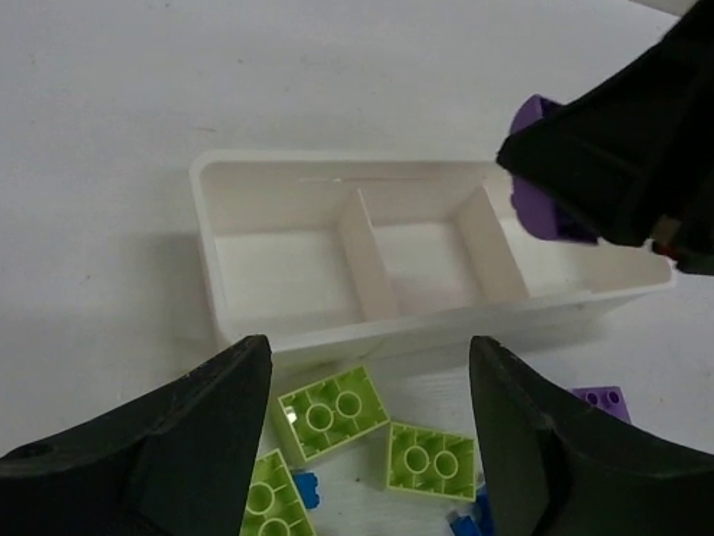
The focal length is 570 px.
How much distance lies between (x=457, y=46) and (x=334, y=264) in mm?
253

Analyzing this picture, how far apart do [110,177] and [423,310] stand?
0.608 feet

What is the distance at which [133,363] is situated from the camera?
0.265 m

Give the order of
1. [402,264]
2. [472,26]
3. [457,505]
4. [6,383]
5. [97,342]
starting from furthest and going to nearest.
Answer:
1. [472,26]
2. [402,264]
3. [457,505]
4. [97,342]
5. [6,383]

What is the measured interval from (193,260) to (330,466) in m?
0.126

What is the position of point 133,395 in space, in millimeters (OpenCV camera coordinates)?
(-100, 58, 259)

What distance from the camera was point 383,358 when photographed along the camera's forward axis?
31.0 centimetres

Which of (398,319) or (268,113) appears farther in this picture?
(268,113)

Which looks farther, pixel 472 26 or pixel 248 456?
pixel 472 26

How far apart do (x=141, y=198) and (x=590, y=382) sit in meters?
0.291

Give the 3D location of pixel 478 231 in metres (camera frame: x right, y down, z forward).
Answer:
(0.077, -0.023, 0.350)

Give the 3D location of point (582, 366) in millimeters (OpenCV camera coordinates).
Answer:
(148, 65, 357)

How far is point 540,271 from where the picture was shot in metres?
0.381

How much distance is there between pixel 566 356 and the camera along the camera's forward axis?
35.6 cm

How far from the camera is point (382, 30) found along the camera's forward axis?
44.4 centimetres

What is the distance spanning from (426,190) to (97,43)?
211mm

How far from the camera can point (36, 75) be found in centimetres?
31.9

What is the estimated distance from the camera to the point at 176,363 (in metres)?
0.271

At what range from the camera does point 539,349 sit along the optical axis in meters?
0.351

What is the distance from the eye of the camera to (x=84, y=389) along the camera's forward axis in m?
0.253

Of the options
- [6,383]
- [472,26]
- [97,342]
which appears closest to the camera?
[6,383]

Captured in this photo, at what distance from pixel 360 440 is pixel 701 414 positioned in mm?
259

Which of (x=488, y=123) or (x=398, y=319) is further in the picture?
(x=488, y=123)
